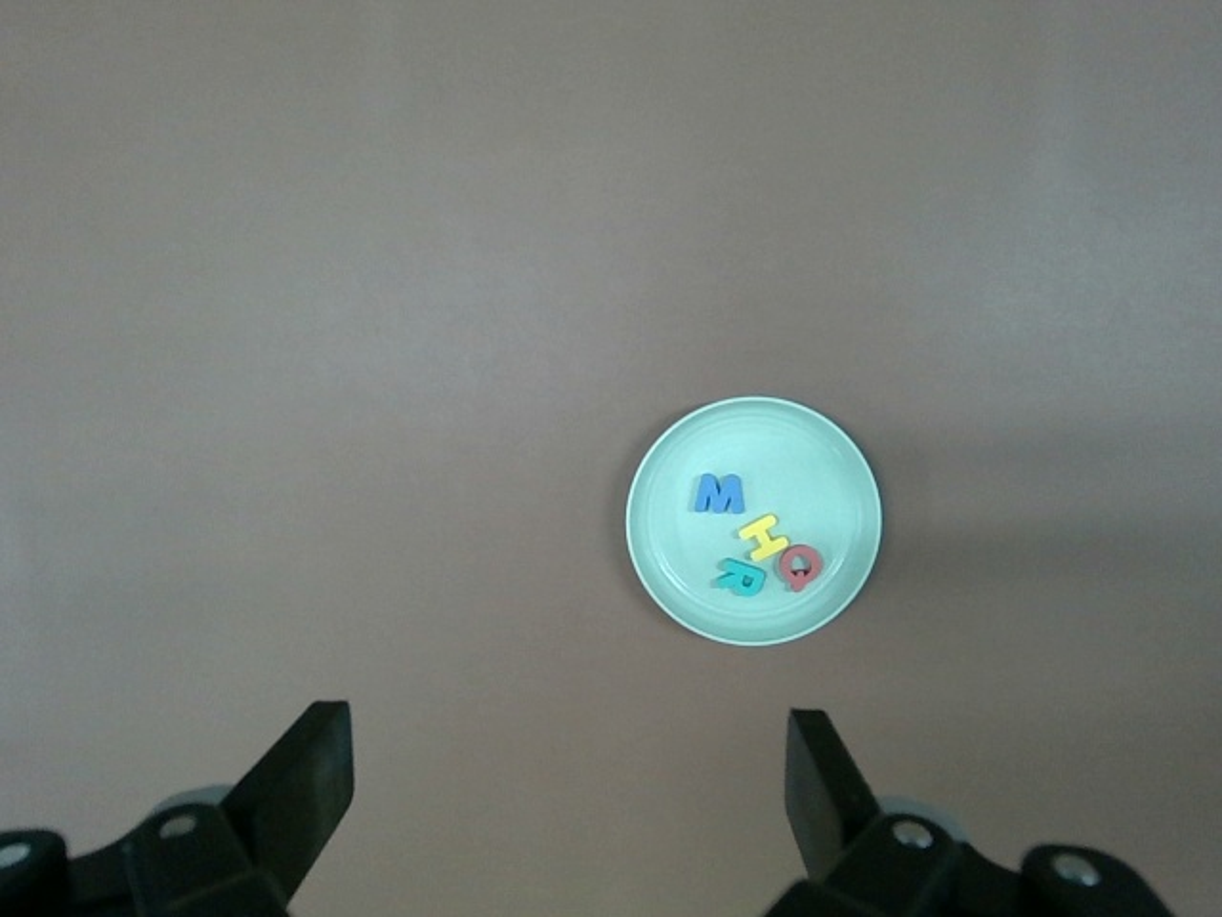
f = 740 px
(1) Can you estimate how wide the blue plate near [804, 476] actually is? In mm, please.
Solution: 199
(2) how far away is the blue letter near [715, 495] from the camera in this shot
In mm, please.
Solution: 600
